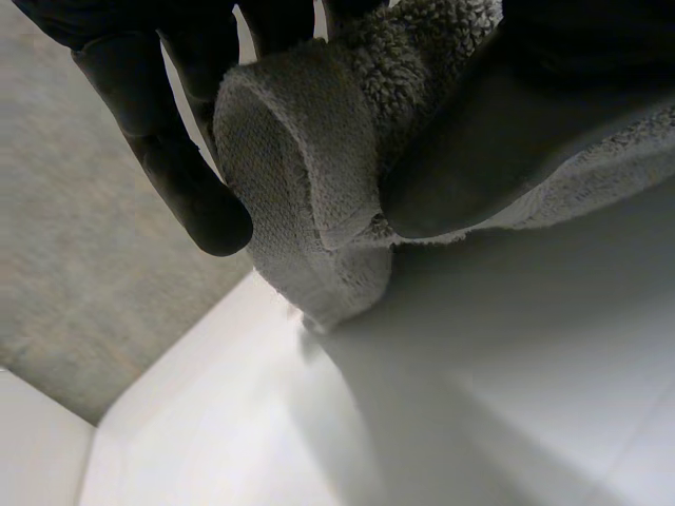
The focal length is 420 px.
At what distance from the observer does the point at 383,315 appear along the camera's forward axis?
331 mm

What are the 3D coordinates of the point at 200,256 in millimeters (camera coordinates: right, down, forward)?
(-204, 0, 613)

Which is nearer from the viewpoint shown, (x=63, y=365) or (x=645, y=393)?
(x=645, y=393)

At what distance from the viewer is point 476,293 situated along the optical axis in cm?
28.2

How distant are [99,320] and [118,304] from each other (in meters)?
0.034

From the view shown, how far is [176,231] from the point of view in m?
0.593

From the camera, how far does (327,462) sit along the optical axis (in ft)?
0.845

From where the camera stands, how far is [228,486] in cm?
29.8

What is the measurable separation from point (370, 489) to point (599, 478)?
113 millimetres

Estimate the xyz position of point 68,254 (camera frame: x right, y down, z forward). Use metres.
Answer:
(-0.360, -0.003, 0.546)

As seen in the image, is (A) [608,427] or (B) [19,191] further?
(B) [19,191]

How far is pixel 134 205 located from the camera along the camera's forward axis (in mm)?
566

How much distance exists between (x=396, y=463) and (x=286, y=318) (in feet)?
0.765

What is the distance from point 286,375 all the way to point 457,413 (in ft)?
0.562

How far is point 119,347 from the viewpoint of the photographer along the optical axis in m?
0.592

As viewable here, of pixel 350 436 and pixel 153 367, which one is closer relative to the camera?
pixel 350 436

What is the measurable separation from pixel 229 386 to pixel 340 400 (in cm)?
16.0

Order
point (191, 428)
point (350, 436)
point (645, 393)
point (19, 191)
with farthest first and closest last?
1. point (19, 191)
2. point (191, 428)
3. point (350, 436)
4. point (645, 393)

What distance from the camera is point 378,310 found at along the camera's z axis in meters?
0.340

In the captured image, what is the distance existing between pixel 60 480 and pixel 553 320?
0.519m

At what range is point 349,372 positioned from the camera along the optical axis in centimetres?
30.6

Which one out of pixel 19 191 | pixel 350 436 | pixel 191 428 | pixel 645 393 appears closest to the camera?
pixel 645 393

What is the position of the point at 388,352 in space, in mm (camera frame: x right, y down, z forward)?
(36, 69, 296)
